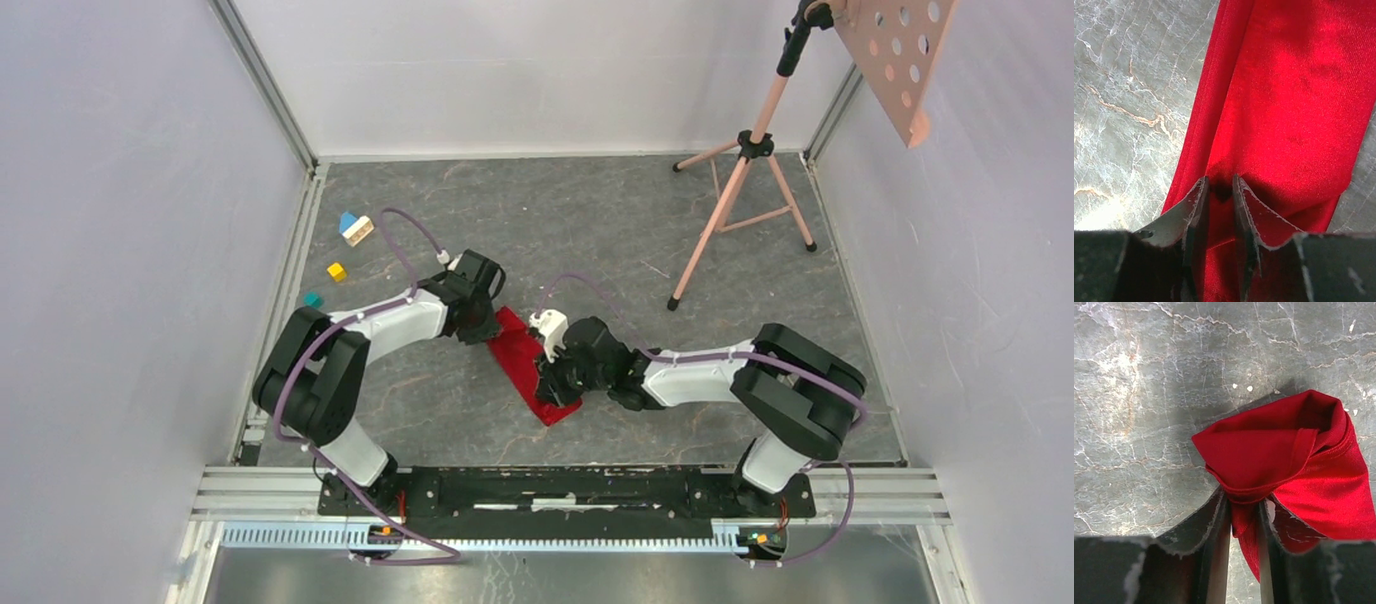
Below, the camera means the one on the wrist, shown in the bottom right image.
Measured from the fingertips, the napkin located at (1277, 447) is 4.3 cm away.
